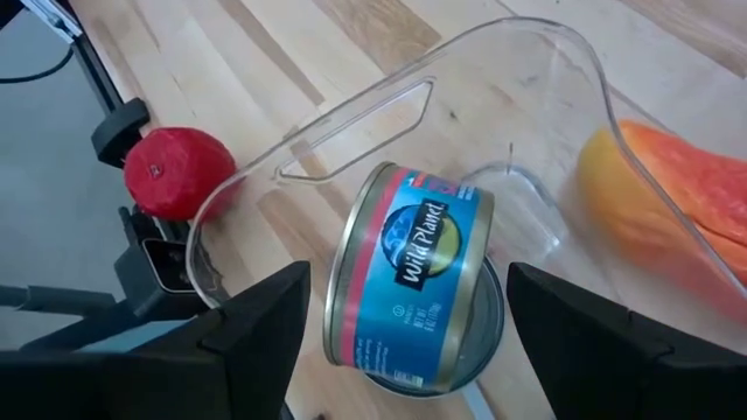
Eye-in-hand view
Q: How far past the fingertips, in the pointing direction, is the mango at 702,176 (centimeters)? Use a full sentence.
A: Measured along the approach axis, the fingertips are short of the mango at 702,176 by 5.7 cm.
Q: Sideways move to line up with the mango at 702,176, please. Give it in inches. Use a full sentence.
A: The arm's lateral step to align the jaws with the mango at 702,176 is 5.0 in right.
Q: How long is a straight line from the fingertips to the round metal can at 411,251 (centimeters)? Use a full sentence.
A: The gap between the jaw tips and the round metal can at 411,251 is about 0.7 cm.
